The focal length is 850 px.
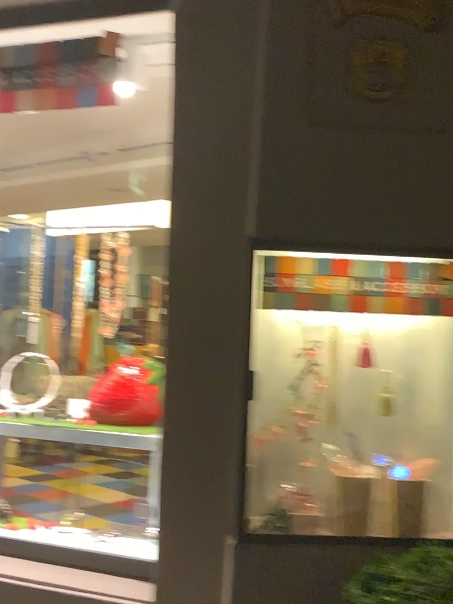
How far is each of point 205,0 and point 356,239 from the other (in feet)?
3.44

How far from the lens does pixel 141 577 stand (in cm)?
315

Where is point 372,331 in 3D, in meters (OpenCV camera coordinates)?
(0.50, 0.10, 2.88)

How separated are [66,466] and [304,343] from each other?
5.62 ft

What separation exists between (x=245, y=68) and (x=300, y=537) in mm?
1596

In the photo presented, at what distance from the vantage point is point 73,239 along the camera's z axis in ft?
13.7

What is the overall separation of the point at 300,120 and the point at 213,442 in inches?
44.9

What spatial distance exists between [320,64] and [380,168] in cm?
40

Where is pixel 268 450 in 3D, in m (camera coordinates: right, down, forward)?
(0.14, 0.50, 2.88)

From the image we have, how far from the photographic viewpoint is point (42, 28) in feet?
11.7

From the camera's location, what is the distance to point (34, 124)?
3906mm

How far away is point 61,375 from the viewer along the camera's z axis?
14.2ft

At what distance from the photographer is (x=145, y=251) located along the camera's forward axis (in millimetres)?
3972

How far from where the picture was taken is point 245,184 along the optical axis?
115 inches

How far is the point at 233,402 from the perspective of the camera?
114 inches

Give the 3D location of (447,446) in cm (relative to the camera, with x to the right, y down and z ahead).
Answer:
(76, 49, 289)

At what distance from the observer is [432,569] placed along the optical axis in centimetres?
242
